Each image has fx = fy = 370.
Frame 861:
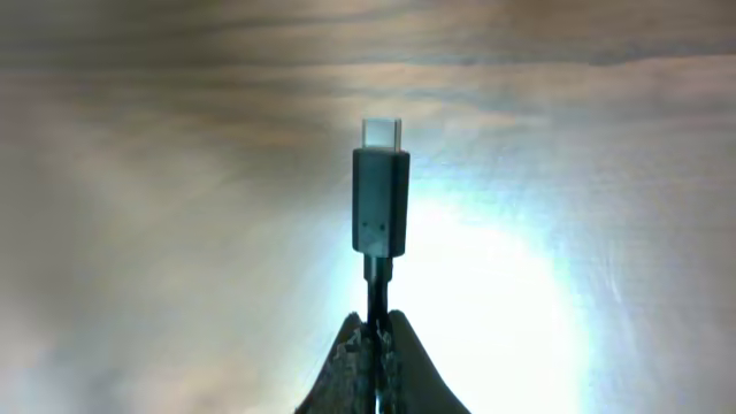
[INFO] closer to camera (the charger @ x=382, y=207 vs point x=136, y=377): charger @ x=382, y=207
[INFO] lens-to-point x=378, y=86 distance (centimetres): 17
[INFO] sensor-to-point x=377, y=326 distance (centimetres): 8
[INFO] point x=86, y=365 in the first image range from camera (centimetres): 37
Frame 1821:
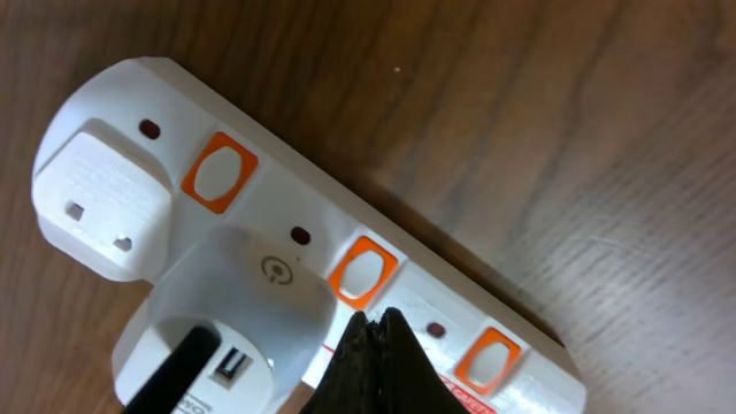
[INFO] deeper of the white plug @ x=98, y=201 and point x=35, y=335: point x=35, y=335
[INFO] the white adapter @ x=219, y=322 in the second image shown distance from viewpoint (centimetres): 9
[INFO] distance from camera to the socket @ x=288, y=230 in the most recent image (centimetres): 12
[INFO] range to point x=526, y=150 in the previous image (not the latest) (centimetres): 16
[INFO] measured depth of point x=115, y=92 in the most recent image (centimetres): 11
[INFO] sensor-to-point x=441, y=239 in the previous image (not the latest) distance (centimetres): 19
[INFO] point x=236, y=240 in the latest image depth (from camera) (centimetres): 10
